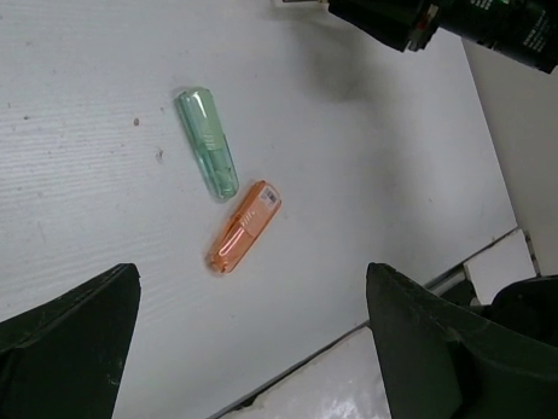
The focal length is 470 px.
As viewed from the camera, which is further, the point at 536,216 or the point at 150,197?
the point at 536,216

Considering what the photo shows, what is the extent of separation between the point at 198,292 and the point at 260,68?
206mm

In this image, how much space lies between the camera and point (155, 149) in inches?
12.94

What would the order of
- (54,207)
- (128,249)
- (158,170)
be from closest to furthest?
(54,207) → (128,249) → (158,170)

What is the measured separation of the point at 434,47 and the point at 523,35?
10.25 inches

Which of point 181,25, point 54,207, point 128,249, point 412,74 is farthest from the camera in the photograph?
point 412,74

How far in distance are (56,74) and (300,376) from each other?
0.278 meters

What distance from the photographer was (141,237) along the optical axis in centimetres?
30.8

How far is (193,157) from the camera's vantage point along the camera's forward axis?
34.9 cm

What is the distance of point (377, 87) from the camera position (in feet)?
1.755

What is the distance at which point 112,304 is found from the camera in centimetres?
12.3

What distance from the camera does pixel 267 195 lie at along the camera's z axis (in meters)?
0.372

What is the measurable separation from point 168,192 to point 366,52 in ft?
1.037

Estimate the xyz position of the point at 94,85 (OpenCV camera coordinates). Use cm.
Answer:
(-12.1, -8.2, 30.9)

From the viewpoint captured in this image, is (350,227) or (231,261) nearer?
(231,261)

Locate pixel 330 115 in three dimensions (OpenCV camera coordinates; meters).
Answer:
(0.050, -0.092, 0.467)

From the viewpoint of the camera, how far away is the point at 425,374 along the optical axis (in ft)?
0.310

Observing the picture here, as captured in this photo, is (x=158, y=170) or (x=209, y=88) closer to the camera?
(x=158, y=170)

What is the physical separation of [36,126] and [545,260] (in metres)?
0.703

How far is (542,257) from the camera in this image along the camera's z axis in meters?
0.708

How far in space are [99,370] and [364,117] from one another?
1.432ft

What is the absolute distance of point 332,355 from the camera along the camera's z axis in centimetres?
39.8

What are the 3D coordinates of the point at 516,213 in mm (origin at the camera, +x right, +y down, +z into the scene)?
(358, 6, 719)
